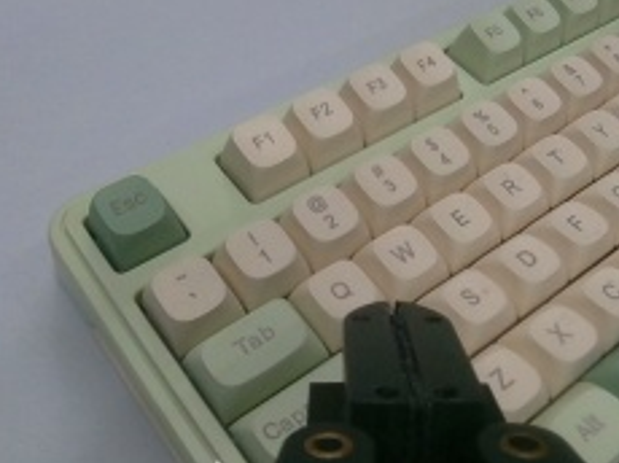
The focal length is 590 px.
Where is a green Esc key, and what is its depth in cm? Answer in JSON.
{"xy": [135, 224], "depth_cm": 13.5}
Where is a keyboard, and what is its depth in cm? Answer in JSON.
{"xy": [598, 176], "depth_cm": 16.6}
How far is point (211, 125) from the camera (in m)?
0.21
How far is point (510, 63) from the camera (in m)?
0.18
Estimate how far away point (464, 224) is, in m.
0.15
